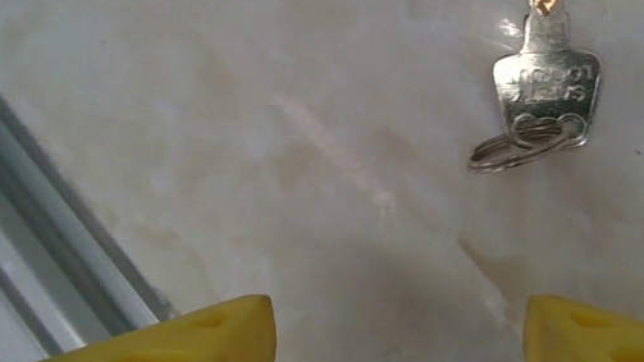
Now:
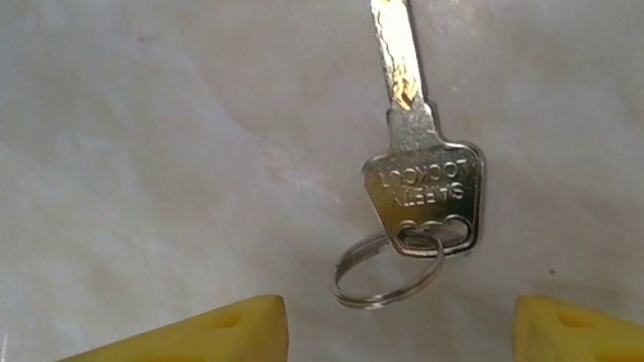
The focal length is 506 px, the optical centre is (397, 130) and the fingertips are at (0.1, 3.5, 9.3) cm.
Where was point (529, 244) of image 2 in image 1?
[627, 127]
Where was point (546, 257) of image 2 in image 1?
[637, 140]
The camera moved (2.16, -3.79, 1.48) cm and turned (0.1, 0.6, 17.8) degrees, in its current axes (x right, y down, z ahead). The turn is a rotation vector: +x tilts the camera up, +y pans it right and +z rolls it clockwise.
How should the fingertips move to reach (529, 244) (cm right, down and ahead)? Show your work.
Same point in image 1: (627, 127)
Lens distortion: small
Without the rotation = (627, 127) rotated by (-0.1, -0.6, -17.8) degrees = (609, 59)
Parallax in y = 59 - 244 = -185 px
Pixels from centre = 59 - 130 = -71 px
Depth = (focal length · move down - pixels from centre · move ahead) / parallax = (506 · (-3.79) - (-71) · 1.48) / (-185) = (-1917.74 - (-105.08)) / (-185) = -1812.66 / (-185) = 9.8 cm
Right of the camera = (x - centre x) · depth / focal length = (529 - 397) · 9.8 / 506 = 2.6 cm
Down from the camera = (y - centre y) · depth / focal length = (244 - 130) · 9.8 / 506 = 2.2 cm
From the fingertips = (right, down, depth) - fingertips = (2.6, 2.2, 9.8) - (0.1, 3.5, 9.3) = (2.5, -1.3, 0.5) cm
Between the fingers? maybe
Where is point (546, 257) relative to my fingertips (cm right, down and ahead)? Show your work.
Same point in image 1: (637, 140)
Lens distortion: small
Without the rotation = (637, 140) rotated by (-0.1, -0.6, -17.8) degrees = (622, 68)
Parallax in y = 68 - 257 = -189 px
Pixels from centre = 68 - 130 = -62 px
Depth = (focal length · move down - pixels from centre · move ahead) / parallax = (506 · (-3.79) - (-62) · 1.48) / (-189) = (-1917.74 - (-91.76)) / (-189) = -1825.98 / (-189) = 9.7 cm
Right of the camera = (x - centre x) · depth / focal length = (546 - 397) · 9.7 / 506 = 2.9 cm
Down from the camera = (y - centre y) · depth / focal length = (257 - 130) · 9.7 / 506 = 2.4 cm
From the fingertips = (right, down, depth) - fingertips = (2.9, 2.4, 9.7) - (0.1, 3.5, 9.3) = (2.8, -1.1, 0.4) cm
Between the fingers? maybe
